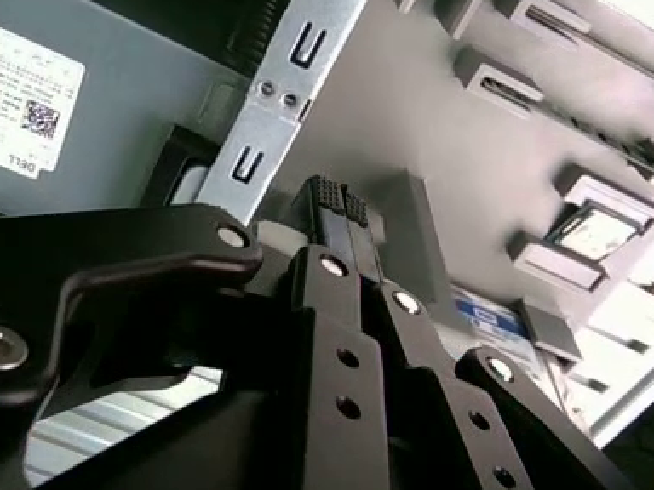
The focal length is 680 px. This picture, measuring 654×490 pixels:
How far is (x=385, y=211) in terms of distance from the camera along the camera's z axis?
38.0 cm

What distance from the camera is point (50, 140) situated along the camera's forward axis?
0.203 meters

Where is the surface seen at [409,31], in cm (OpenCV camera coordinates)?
(4.0, -10.5, 33.9)

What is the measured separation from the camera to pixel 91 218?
99 mm

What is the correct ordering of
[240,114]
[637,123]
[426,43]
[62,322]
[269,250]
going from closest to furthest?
[62,322] → [269,250] → [240,114] → [426,43] → [637,123]

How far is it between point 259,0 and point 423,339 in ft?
0.634

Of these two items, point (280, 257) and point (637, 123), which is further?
point (637, 123)

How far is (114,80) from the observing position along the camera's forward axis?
0.194 meters

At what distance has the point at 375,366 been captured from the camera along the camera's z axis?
0.321ft

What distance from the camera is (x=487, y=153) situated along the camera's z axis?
37.3 cm

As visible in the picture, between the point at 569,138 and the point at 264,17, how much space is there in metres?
0.193

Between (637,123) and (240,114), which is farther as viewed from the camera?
(637,123)

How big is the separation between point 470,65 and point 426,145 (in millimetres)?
51

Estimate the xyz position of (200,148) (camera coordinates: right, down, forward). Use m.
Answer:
(-0.037, -0.028, 0.197)

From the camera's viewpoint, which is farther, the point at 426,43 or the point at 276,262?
the point at 426,43

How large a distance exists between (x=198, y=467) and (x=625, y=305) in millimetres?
415

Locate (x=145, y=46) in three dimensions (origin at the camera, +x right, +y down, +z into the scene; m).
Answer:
(-0.051, -0.056, 0.190)

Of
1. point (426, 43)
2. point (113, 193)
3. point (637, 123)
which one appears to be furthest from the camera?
point (637, 123)

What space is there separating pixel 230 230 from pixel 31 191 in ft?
0.395

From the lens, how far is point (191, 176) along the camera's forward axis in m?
0.197

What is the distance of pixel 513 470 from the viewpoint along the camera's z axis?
9.0 cm

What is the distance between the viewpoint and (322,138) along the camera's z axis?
36.8cm

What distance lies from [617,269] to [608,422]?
0.453 feet
